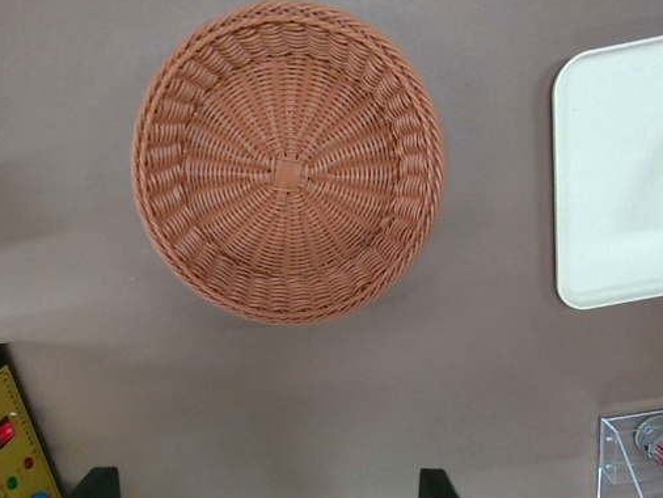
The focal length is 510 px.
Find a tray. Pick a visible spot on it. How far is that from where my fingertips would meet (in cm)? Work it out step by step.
Where the fingertips would meet: at (273, 476), depth ≈ 16.3 cm
Tray: at (623, 176), depth ≈ 52.8 cm
Ahead = object depth - fingertip depth = 52.8 - 16.3 = 36.5 cm
Right of the fingertips ≈ 33.8 cm
Down from the fingertips ≈ -19.6 cm
Total distance = √(ahead² + right² + down²) = √(36.5² + 33.8² + (-19.6)²) = 53.5 cm
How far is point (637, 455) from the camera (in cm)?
64.6
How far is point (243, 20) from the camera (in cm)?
42.6
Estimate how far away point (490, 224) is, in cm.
54.8
